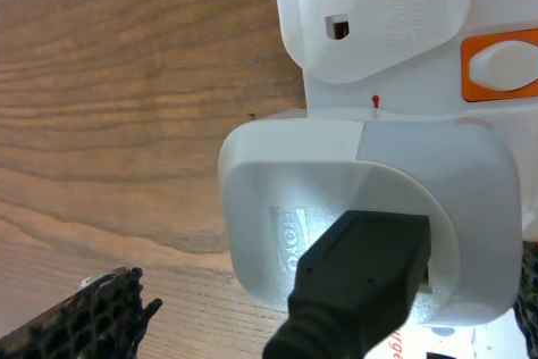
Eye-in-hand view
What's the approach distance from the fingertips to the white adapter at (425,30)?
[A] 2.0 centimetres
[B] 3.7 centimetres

[A]

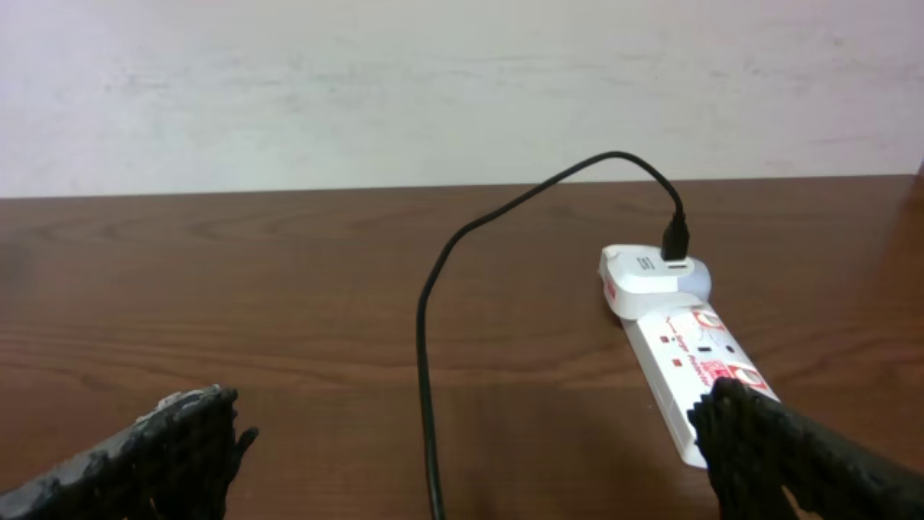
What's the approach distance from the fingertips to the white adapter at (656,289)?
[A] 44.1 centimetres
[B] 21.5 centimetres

[B]

